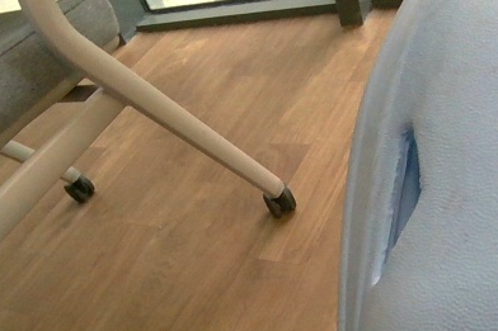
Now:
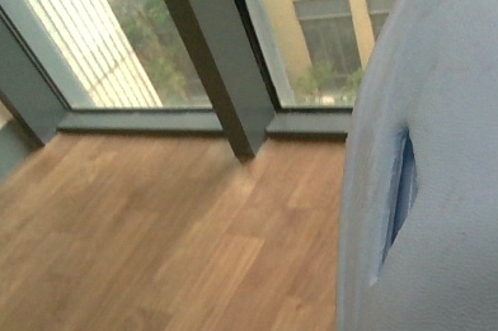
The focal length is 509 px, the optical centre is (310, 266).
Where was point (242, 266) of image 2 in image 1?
hidden
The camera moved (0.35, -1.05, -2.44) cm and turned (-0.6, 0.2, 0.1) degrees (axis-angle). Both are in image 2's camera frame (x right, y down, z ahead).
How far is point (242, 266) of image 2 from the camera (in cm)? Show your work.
In image 1: hidden, so can't triangulate
Depth ≈ 103.6 cm
